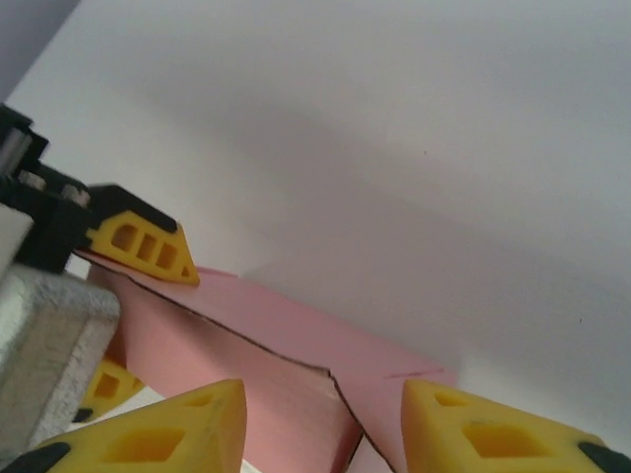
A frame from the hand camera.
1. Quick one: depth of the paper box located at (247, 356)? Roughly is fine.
123 mm
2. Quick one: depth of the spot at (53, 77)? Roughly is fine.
509 mm
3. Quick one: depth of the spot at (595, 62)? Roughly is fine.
230 mm
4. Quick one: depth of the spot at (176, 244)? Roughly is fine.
180 mm
